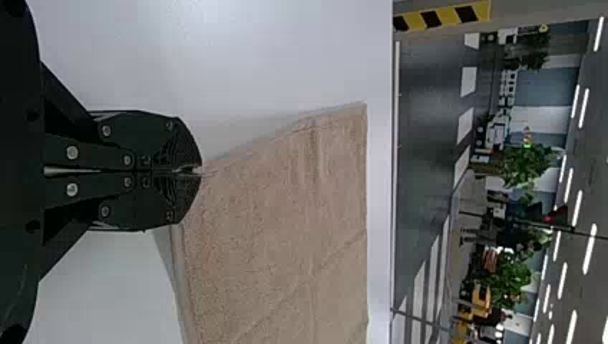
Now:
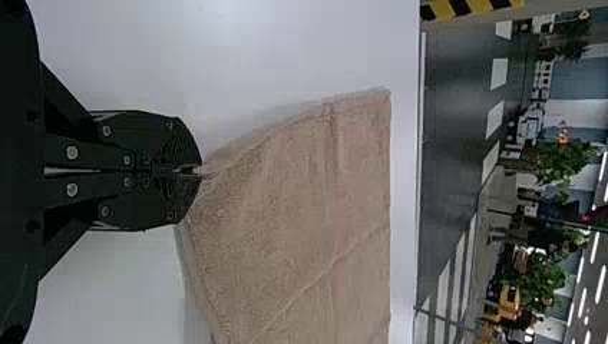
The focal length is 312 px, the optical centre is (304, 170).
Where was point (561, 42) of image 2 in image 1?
[524, 52]
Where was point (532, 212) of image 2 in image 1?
[501, 214]
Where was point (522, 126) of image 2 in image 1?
[490, 132]
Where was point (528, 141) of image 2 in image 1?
[496, 146]
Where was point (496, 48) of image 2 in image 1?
[466, 57]
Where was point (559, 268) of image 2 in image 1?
[526, 266]
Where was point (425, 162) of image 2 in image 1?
[400, 167]
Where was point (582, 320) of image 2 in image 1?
[547, 315]
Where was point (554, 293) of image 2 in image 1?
[521, 289]
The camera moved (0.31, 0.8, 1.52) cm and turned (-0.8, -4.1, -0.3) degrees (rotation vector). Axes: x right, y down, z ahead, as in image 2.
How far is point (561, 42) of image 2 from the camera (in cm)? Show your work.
Match in image 1: (524, 52)
Lens distortion: small
With the camera's turn undone = (524, 52) rotated by (0.8, 4.1, 0.3) degrees = (561, 41)
Shift in y = 41 - 42 = -1 px, too small to triangulate
Depth ~ 1063.0 cm
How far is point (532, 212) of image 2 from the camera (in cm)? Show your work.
Match in image 1: (501, 214)
Lens distortion: small
With the camera's turn undone = (501, 214) rotated by (0.8, 4.1, 0.3) degrees = (533, 213)
Shift in x = 533 - 532 = 1 px, too small to triangulate
Depth ~ 718.0 cm
